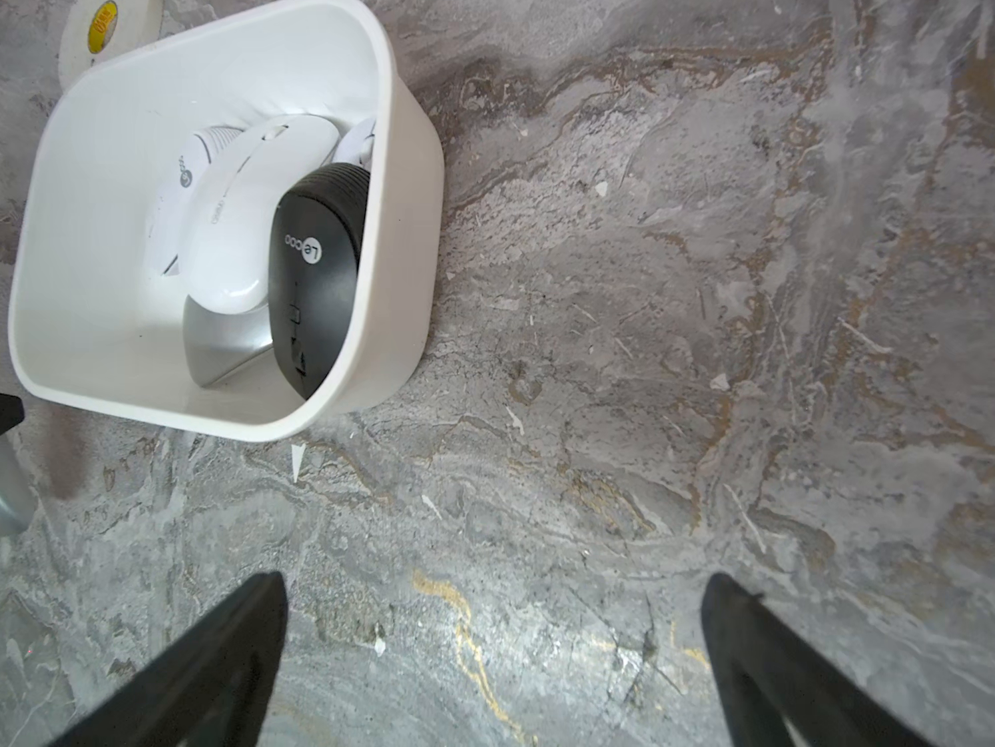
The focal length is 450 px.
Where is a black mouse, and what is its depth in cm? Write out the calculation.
Position in the image: (316, 232)
Opposite edges: (297, 390), (325, 165)
Apparent size = √((325 − 297)² + (390 − 165)²) = 227 px
Real size ≈ 9.1 cm
Distance from the camera = focal length × real size ÷ apparent size = 450 × 9.1 ÷ 227 = 18.0 cm
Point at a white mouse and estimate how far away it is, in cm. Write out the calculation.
Position in the image: (276, 151)
Opposite edges: (202, 305), (288, 115)
Apparent size = √((288 − 202)² + (305 − 115)²) = 209 px
Real size ≈ 10.1 cm
Distance from the camera = focal length × real size ÷ apparent size = 450 × 10.1 ÷ 209 = 21.7 cm
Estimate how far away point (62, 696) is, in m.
0.293
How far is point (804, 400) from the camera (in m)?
0.154
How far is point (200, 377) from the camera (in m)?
0.251
